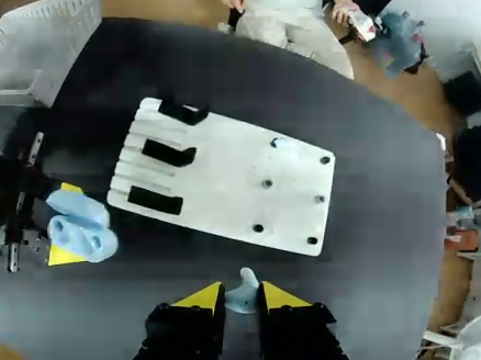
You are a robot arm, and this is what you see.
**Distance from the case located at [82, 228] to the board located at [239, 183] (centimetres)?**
20.8 cm.

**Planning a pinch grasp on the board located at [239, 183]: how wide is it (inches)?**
6.3 in.

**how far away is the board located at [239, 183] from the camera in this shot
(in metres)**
0.303 m.

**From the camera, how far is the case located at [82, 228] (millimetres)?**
124 mm.

